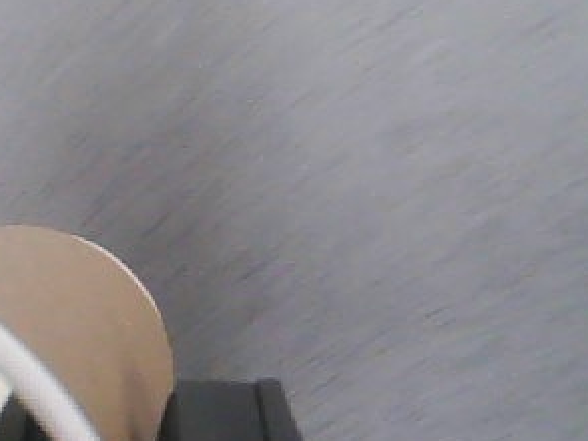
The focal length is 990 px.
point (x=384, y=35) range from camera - 46.6 centimeters
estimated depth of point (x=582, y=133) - 44.2 centimeters
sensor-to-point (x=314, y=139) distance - 44.4 centimeters
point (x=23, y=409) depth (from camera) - 9.3 centimeters
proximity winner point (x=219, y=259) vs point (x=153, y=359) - Point (x=153, y=359)
